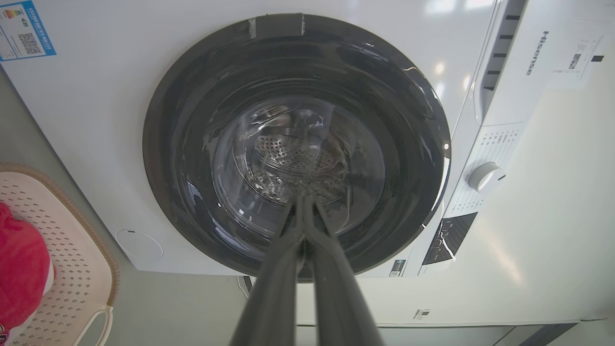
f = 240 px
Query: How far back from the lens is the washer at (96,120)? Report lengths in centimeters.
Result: 34.5 cm
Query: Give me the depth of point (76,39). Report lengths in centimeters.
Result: 28.3 cm
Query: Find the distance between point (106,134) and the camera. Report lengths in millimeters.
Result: 357 mm
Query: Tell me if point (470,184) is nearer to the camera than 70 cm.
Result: yes
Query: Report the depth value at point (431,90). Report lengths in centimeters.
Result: 29.3 cm
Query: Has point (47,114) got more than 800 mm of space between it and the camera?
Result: no
